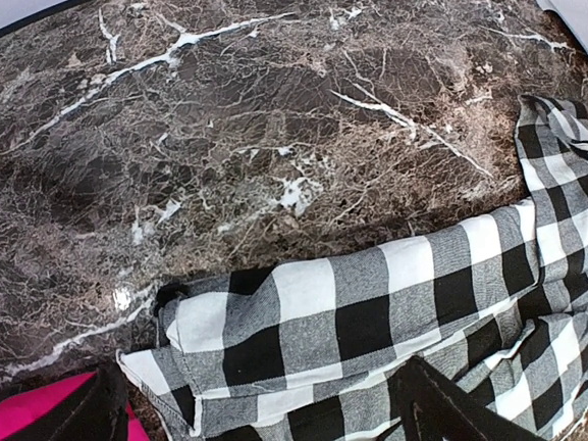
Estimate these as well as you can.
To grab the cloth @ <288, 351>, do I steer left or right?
right

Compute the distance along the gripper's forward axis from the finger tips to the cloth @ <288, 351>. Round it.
around 4 inches

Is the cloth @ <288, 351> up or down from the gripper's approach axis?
down

